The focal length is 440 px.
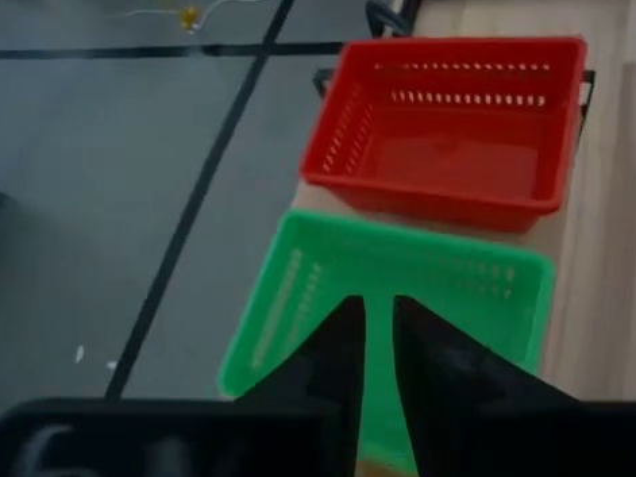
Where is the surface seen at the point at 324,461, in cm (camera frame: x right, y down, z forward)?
(0.1, 2.0, 3.8)

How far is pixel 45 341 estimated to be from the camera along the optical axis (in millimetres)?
1731

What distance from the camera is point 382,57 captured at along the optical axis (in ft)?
0.961

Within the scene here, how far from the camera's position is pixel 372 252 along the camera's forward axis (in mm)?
277

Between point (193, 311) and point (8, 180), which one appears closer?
point (193, 311)

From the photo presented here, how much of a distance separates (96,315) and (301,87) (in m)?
1.195

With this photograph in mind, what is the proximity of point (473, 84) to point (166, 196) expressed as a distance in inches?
66.08

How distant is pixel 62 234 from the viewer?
1.955m

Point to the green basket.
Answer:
(397, 288)

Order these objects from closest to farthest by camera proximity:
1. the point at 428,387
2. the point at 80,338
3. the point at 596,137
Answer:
the point at 428,387 < the point at 596,137 < the point at 80,338

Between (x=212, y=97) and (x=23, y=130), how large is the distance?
1194 mm

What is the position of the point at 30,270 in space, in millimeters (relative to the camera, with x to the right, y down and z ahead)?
(-1227, 139, 1931)

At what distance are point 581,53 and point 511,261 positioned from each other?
0.125 meters

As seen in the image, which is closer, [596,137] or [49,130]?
[596,137]

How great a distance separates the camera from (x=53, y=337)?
1.727m

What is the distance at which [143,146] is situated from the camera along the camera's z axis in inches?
78.62

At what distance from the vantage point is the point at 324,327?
3.29 inches

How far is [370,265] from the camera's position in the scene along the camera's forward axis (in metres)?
0.297
